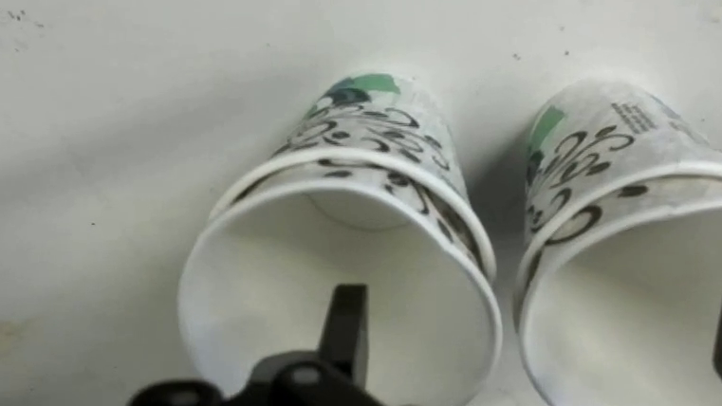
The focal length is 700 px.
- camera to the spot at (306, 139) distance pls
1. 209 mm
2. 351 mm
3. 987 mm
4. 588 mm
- 1
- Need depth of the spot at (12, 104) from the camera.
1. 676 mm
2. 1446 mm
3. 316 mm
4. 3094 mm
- 3
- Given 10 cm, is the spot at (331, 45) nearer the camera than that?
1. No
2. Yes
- 1
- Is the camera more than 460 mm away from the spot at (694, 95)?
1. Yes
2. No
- 2
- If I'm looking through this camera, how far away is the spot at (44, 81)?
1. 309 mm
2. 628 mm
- 1
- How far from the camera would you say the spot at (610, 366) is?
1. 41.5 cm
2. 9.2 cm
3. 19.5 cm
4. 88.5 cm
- 3
